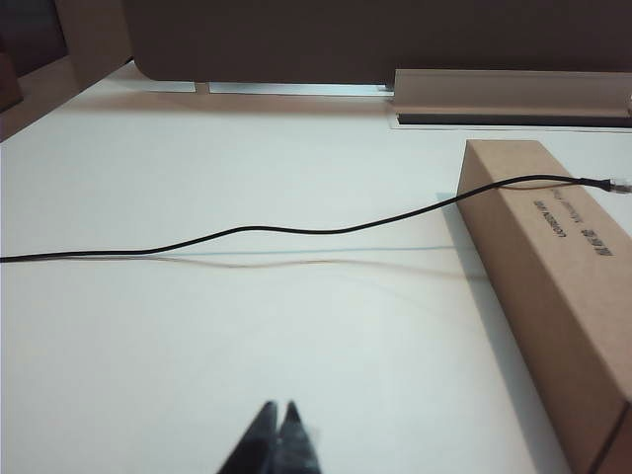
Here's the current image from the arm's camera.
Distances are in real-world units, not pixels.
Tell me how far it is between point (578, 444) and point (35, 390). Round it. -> Roughly 29cm
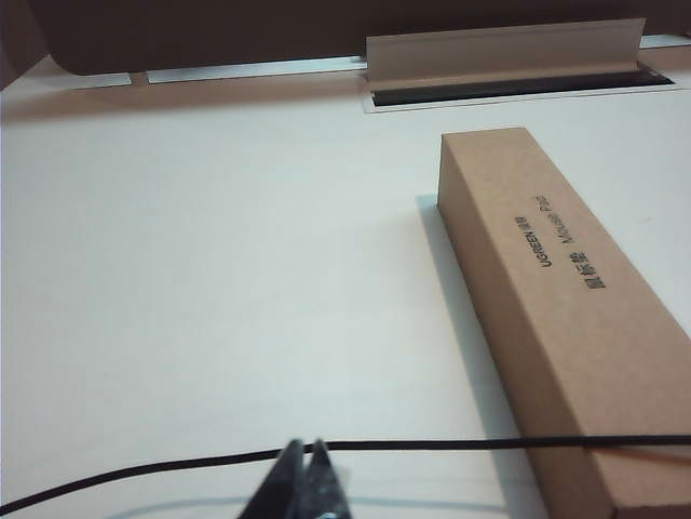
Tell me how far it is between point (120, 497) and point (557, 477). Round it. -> Roughly 20cm
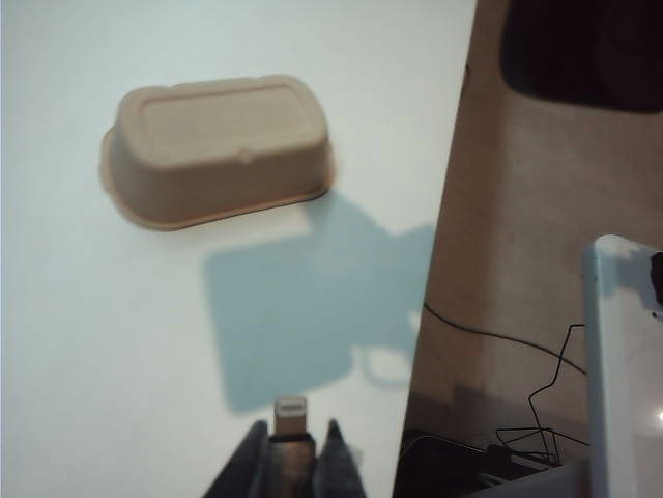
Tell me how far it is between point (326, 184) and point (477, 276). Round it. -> Roughly 106cm
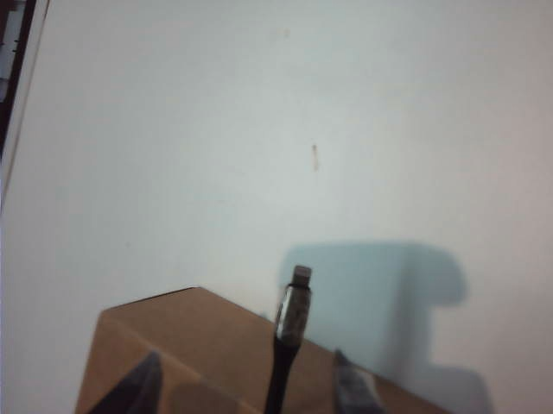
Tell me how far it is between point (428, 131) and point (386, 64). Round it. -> Roughly 4cm
